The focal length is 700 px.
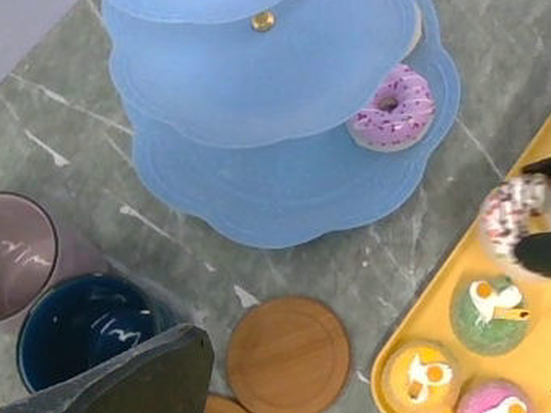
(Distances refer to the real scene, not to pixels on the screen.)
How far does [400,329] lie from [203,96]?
0.671 feet

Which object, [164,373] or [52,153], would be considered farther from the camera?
[52,153]

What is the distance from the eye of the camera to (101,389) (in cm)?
11.0

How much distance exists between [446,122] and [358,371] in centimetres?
19.9

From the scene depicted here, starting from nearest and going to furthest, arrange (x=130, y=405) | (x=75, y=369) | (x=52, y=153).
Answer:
(x=130, y=405)
(x=75, y=369)
(x=52, y=153)

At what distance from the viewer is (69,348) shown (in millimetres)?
506

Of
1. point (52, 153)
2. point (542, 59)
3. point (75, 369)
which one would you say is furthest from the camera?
point (52, 153)

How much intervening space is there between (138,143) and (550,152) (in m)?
0.316

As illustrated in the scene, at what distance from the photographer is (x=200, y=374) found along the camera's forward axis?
0.149 meters

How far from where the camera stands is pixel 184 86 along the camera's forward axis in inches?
18.98

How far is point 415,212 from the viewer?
0.529 metres

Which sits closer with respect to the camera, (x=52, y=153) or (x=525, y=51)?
(x=525, y=51)

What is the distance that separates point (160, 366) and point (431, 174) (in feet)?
1.429

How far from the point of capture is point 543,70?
54.5 cm

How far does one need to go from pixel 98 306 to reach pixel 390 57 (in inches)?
10.14

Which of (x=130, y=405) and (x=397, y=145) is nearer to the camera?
(x=130, y=405)

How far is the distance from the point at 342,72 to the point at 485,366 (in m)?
0.225

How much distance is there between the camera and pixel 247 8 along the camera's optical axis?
368 mm

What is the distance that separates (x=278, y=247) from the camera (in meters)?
0.521

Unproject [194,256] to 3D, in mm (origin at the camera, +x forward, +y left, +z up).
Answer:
(557, 58, -39)

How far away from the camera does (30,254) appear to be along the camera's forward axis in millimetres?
557

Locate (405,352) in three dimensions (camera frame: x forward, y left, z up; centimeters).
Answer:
(46.7, -8.9, -9.9)

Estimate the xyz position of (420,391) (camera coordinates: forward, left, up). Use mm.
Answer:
(446, -95, -121)
